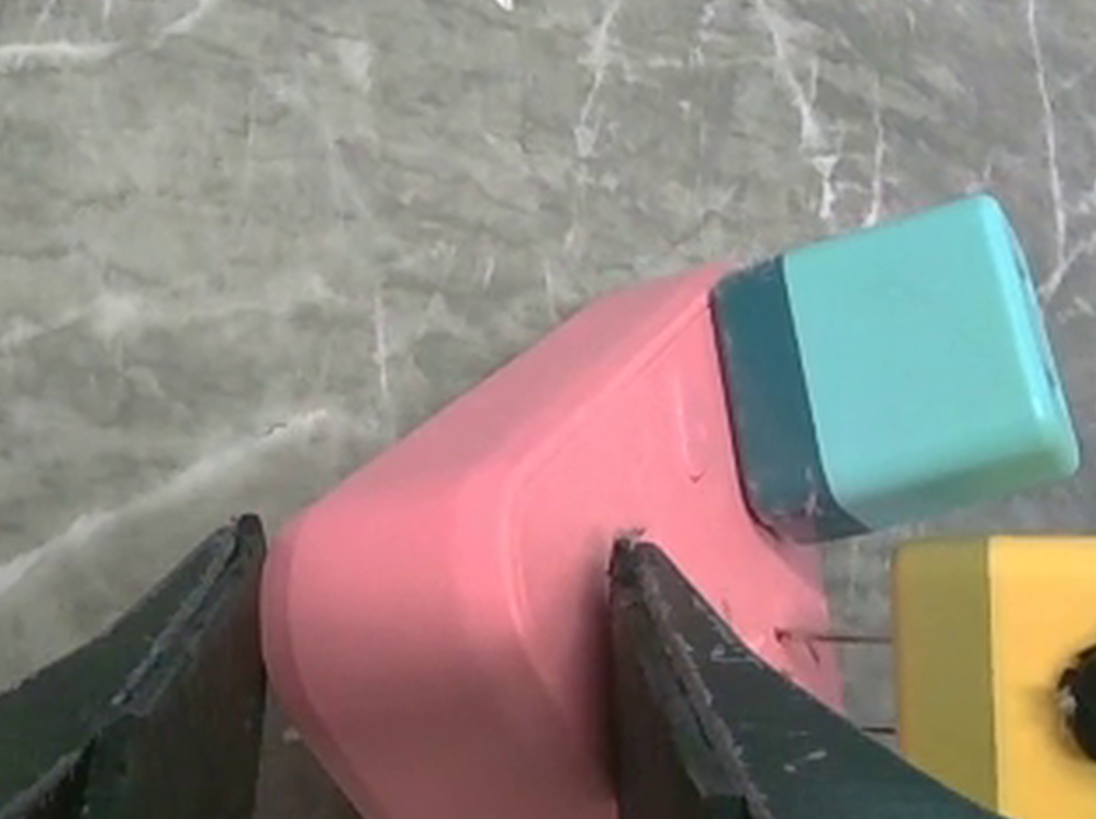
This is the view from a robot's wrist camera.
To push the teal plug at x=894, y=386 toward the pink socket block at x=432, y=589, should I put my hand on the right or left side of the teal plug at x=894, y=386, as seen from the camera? right
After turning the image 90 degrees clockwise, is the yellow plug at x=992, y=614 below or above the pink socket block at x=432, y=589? below
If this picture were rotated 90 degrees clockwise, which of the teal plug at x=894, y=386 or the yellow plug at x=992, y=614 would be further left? the yellow plug
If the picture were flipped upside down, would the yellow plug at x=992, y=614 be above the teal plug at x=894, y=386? yes
